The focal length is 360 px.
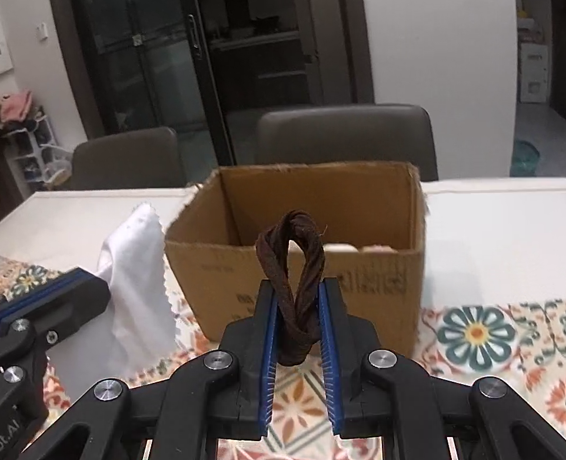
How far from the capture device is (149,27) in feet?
4.85

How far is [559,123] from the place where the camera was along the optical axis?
2.34 metres

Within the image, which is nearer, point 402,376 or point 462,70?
point 402,376

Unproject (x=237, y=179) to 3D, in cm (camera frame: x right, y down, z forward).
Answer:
(-5.5, -6.0, 43.3)

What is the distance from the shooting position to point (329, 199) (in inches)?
16.34

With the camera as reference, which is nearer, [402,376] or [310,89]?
[402,376]

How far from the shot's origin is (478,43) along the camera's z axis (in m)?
1.07

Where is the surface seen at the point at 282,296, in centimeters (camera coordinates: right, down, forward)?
(0.0, 2.1, 11.3)

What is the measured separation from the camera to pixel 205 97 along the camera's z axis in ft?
5.26

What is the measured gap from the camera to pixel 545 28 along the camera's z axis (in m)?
2.34

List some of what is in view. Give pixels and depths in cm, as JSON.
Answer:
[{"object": "cardboard box", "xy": [369, 289], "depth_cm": 28.4}]

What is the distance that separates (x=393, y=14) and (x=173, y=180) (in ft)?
3.23

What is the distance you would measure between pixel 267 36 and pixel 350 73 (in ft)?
6.75

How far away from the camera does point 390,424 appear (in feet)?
0.21

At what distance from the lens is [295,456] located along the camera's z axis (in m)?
0.28

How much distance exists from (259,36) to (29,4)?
221.6cm

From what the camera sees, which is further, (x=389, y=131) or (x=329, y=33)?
(x=329, y=33)

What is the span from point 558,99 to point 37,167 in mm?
4105
